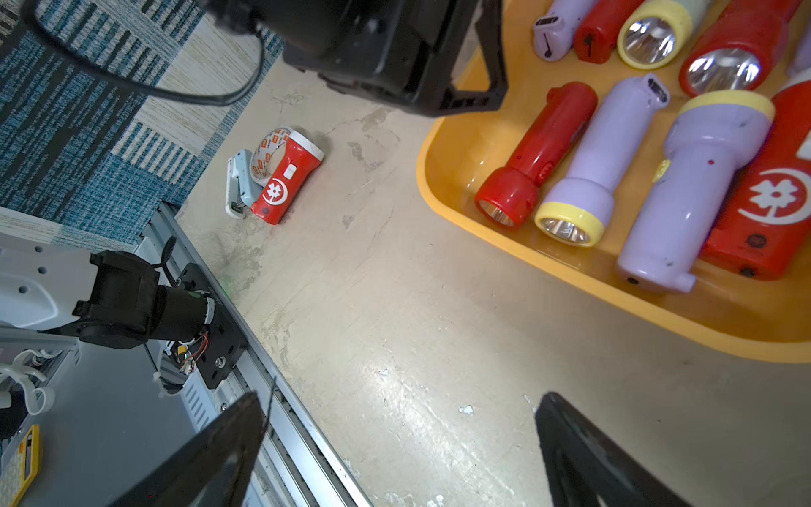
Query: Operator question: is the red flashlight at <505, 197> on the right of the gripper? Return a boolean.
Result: True
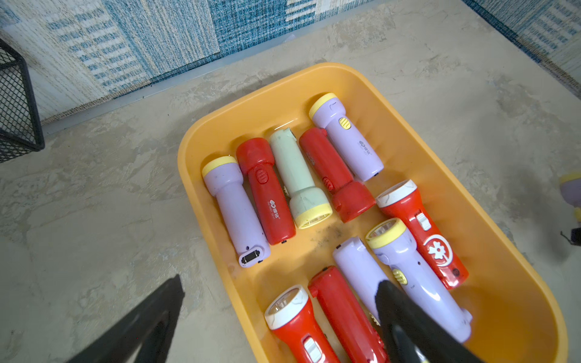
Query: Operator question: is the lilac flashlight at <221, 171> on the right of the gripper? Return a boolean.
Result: False
